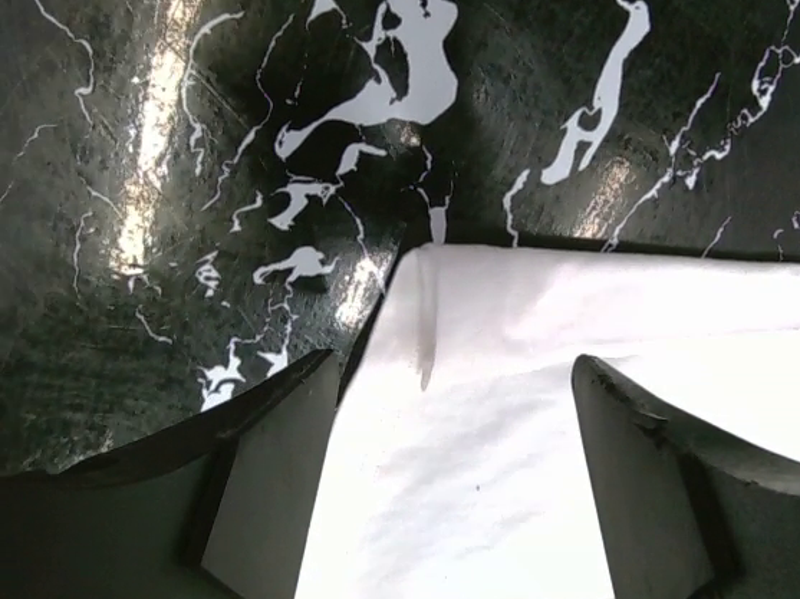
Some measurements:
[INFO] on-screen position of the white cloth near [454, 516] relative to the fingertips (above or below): Below.
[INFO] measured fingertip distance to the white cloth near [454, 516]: 0.105 m.
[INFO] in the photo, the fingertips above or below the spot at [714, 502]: Above.
